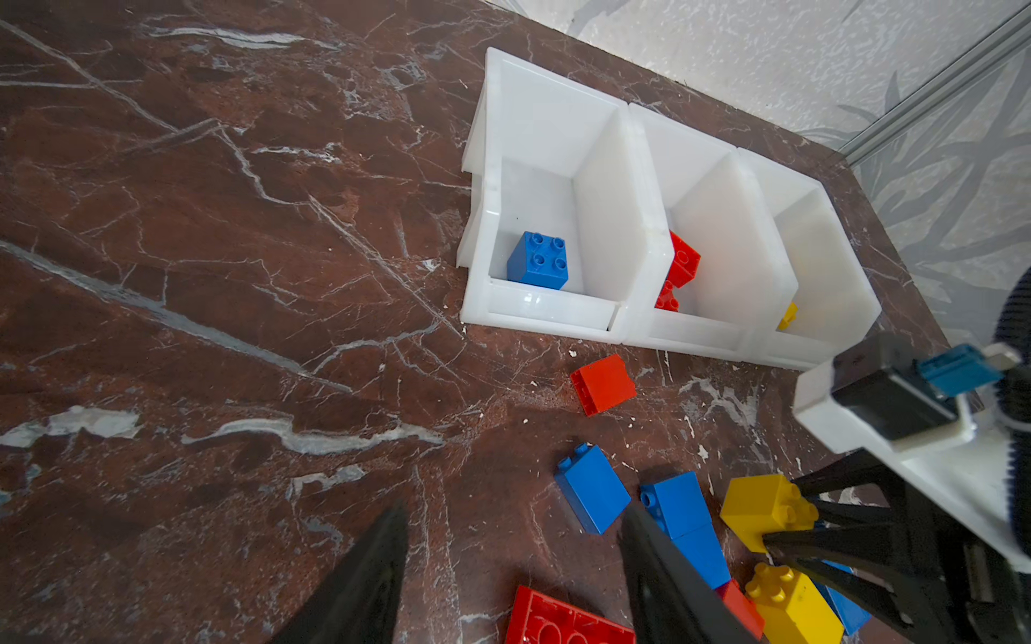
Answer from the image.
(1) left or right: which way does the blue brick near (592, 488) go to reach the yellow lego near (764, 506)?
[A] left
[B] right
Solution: B
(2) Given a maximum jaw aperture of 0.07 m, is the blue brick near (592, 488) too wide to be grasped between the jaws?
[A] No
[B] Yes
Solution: A
